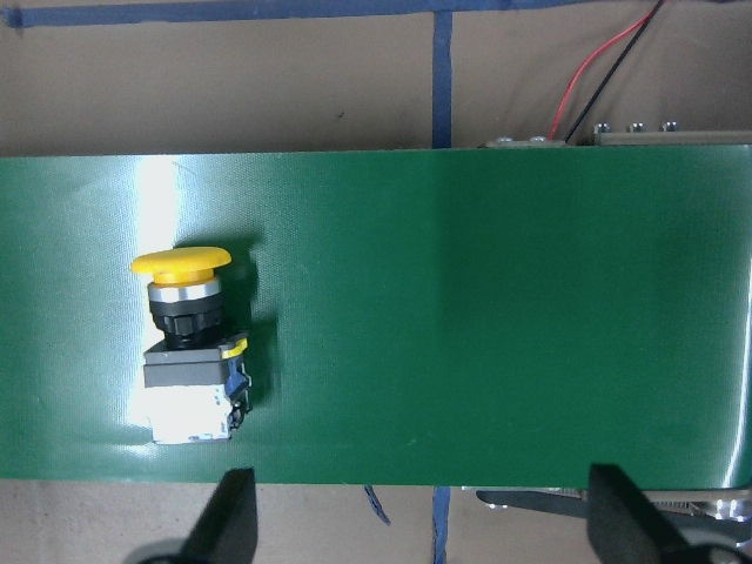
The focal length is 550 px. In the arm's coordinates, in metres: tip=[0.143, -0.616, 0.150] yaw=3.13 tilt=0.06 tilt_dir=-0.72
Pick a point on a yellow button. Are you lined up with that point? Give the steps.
Yellow button: pixel (186, 264)
Going straight down, the gripper lands at: (414, 397)
Error right in the image ≈ -0.091 m
Error up in the image ≈ 0.062 m
Image right, in the arm's axes = (cos(yaw), sin(yaw)) = (cos(3.13), sin(3.13)) = (-1.000, 0.012)
Image up, in the arm's axes = (-sin(yaw), cos(yaw)) = (-0.012, -1.000)
Move = error right * image right + error up * image up = -0.091 * (-1.000, 0.012) + 0.062 * (-0.012, -1.000) = (0.090, -0.063) m
Target = tip + move = (0.143, -0.616) + (0.090, -0.063) = (0.233, -0.679) m
Distance to move = sqrt(0.090^2 + (-0.063)^2) = 0.110 m
Lined up (within 0.02 m)? 0.110 >= 0.02, so no
